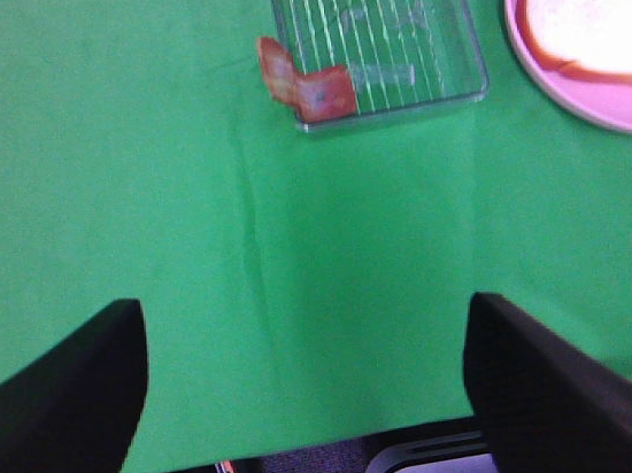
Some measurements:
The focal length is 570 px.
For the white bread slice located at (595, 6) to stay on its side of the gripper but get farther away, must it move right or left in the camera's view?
right

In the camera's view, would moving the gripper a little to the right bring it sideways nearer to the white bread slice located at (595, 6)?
yes

